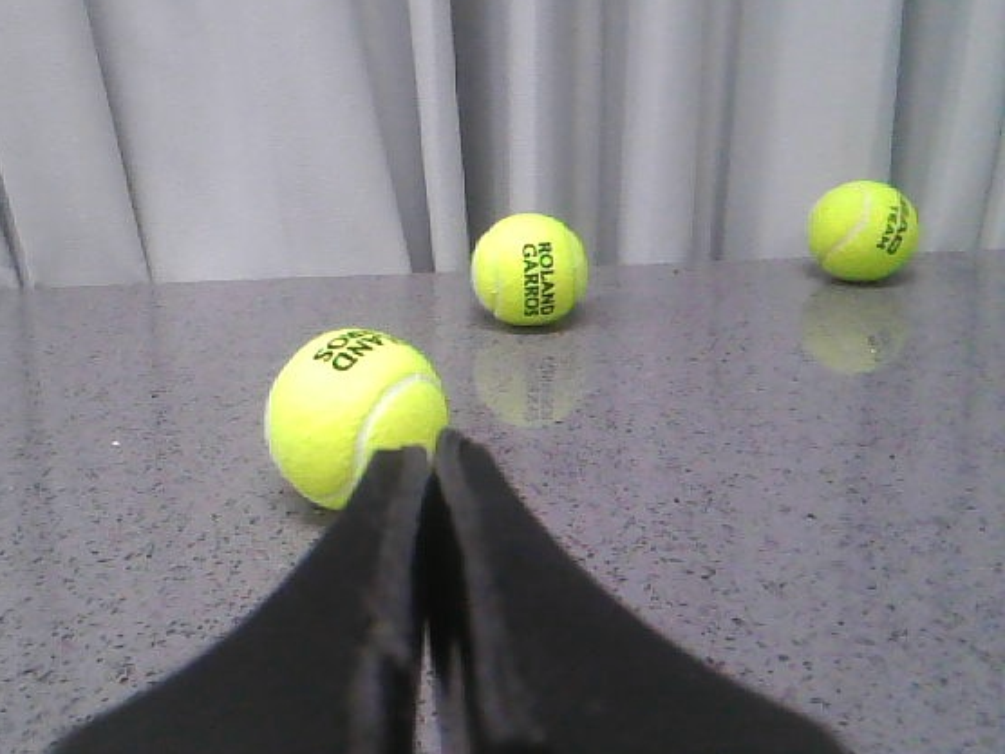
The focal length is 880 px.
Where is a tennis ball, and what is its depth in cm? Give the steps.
Location: (355, 416)
Edges: (271, 457), (428, 360)
Size in pixels = sqrt((428 - 271)^2 + (457 - 360)^2) = 185 px
Real size: about 6.8 cm
Distance from the camera = focal length * real size / size in pixels = 880 * 6.8 / 185 = 32.3 cm
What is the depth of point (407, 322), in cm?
55.7
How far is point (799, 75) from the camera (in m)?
0.636
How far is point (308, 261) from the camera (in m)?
0.672
